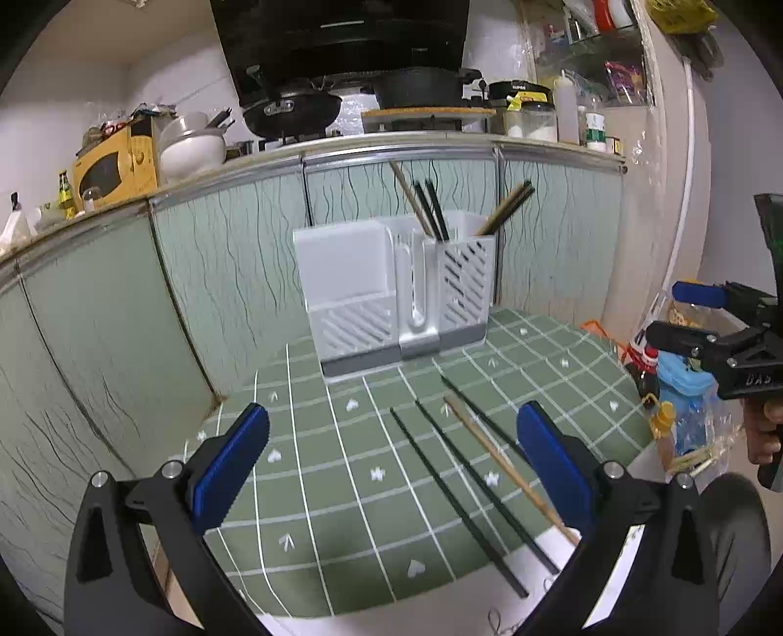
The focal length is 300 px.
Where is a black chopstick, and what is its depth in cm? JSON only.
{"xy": [493, 555], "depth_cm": 17.8}
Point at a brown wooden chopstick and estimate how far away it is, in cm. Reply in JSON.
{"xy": [507, 466], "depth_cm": 24.9}
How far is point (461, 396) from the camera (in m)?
0.343
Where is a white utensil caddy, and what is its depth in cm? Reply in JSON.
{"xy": [390, 294], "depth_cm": 34.4}
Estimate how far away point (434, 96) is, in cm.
70.2
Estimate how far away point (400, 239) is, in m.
0.399
